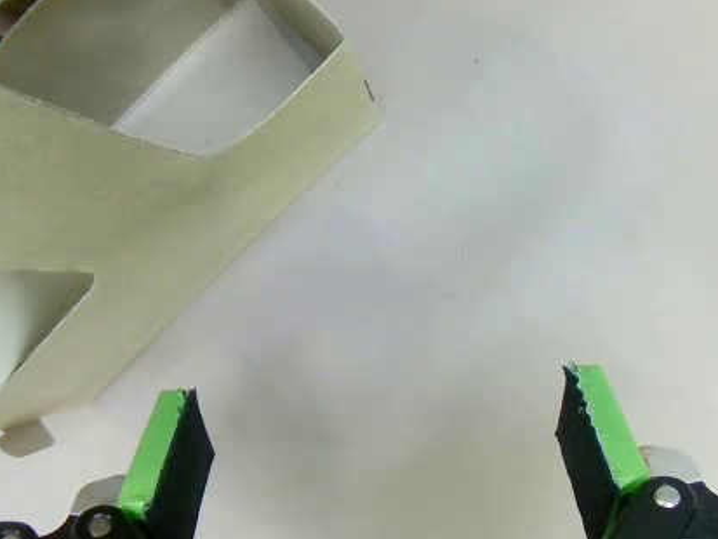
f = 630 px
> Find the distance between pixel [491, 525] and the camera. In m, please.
0.235 metres
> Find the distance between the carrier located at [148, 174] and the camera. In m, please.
0.151 metres
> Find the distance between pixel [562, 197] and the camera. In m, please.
0.233 metres
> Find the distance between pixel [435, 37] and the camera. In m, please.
0.241 metres
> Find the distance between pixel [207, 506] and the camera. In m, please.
0.254 metres
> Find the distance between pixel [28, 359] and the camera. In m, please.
0.180 metres
